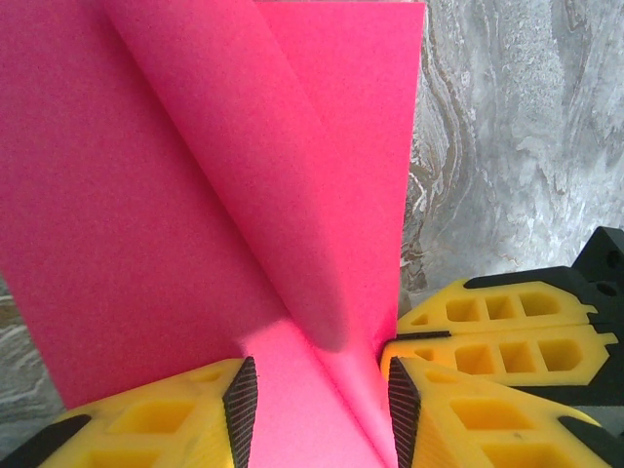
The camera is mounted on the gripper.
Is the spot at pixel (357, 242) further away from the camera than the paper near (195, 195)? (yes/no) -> yes
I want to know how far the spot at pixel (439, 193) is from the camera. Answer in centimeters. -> 14.3 centimeters, roughly.
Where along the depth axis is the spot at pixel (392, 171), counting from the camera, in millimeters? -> It's 106 millimeters away.
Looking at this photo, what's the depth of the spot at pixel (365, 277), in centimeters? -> 10.8 centimeters, roughly.
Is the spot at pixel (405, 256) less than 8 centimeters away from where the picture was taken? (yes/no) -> no
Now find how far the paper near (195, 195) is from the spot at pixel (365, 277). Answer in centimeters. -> Roughly 5.5 centimeters in a straight line.
